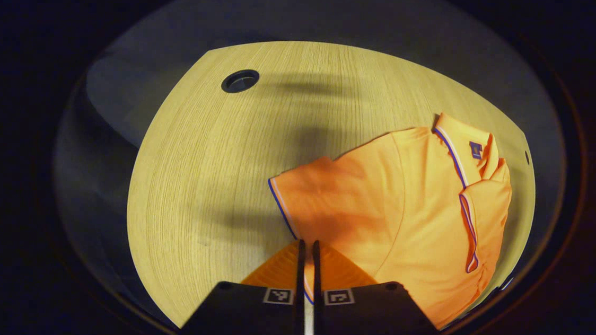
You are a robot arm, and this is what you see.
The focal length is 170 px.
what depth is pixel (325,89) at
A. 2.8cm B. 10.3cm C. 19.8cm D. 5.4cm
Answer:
C.
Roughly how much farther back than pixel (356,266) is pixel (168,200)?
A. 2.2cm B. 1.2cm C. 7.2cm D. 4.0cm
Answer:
C.
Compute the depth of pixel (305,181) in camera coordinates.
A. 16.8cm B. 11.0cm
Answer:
A.
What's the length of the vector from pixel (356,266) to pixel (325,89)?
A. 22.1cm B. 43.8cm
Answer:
A.
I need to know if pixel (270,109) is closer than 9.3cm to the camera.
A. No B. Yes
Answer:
A.
